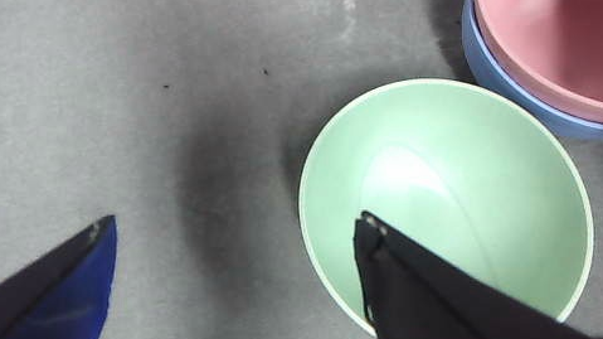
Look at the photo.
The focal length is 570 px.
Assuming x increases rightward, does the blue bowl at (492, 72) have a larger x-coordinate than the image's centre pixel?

Yes

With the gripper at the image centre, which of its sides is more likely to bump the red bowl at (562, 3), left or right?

Right

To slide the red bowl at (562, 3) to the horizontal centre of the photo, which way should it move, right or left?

Left

